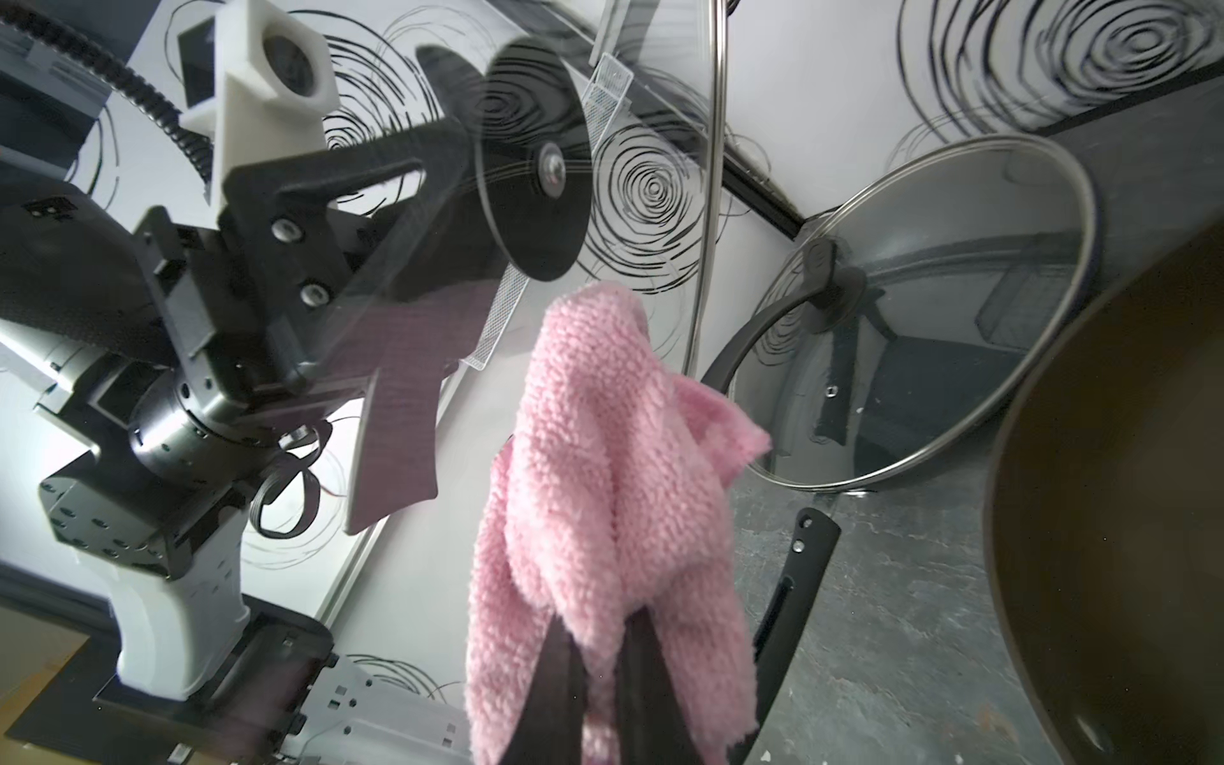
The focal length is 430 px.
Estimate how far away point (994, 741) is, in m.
0.243
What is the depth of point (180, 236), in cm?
13.1
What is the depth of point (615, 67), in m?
0.608
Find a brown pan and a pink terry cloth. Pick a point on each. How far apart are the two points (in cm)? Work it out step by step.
Brown pan: pixel (1107, 482), depth ~ 22.3 cm
Pink terry cloth: pixel (605, 527), depth ~ 8.2 cm
Gap in the image plane ~ 26.5 cm
Depth gap = 22.3 - 8.2 = 14.1 cm
Straight-line distance = sqrt(gap in the image plane**2 + depth gap**2) = sqrt(26.5**2 + 14.1**2) = 30.0 cm
